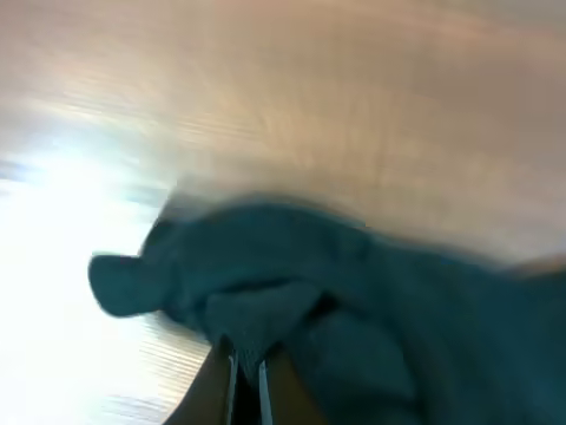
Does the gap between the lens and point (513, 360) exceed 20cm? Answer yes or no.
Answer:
Yes
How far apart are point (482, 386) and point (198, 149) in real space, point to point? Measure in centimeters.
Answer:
Approximately 27.4cm
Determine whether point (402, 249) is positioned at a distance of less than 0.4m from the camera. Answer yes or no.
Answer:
Yes
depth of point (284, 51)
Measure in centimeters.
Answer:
Approximately 34.2cm
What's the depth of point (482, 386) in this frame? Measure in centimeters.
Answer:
Approximately 27.9cm
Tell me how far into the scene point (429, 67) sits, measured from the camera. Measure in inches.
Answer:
Approximately 14.0in
